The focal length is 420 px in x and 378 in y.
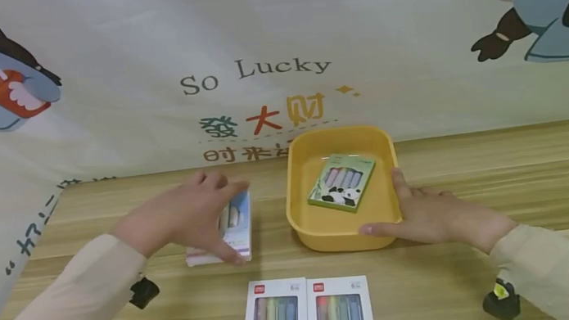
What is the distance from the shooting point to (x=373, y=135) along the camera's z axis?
68.7 centimetres

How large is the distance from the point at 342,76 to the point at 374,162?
180 millimetres

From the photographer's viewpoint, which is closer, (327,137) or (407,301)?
(407,301)

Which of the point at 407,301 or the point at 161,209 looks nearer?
the point at 161,209

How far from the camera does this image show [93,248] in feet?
1.266

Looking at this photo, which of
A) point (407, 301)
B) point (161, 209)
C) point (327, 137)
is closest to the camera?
point (161, 209)

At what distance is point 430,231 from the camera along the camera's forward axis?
482mm

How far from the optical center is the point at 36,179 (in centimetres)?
74.4

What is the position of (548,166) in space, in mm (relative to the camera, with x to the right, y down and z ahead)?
(398, 11, 651)

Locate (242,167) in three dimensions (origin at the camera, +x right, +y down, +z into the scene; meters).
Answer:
(-0.077, 0.015, 0.776)

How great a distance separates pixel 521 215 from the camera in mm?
584

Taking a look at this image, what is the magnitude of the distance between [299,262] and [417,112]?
33.1 centimetres

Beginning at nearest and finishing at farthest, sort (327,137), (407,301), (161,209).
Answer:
(161,209) → (407,301) → (327,137)

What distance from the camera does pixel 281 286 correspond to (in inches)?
21.83

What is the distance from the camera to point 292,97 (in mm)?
654

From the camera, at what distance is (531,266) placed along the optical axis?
389 mm

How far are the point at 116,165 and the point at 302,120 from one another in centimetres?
35.7

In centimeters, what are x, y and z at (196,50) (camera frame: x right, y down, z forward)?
(-11.5, -15.9, 55.3)

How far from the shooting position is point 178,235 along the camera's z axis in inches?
17.30

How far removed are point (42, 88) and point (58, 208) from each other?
0.276 m

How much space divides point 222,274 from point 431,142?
0.441 meters

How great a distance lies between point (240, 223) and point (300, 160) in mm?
200
